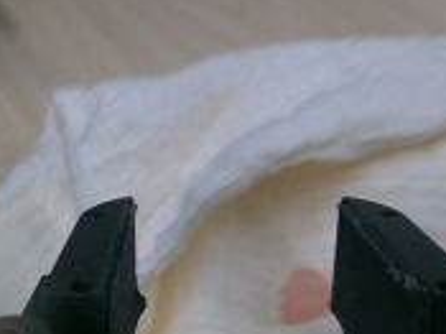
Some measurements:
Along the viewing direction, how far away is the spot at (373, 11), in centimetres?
22.3
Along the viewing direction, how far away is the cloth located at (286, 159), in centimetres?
16.6
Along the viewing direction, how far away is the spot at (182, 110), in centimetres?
19.3
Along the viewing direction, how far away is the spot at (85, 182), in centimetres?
18.1
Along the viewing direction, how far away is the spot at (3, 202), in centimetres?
18.6
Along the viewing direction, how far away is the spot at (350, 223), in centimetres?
9.3
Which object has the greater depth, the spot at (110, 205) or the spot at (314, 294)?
spot at (314, 294)
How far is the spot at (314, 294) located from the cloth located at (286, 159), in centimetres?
4.0
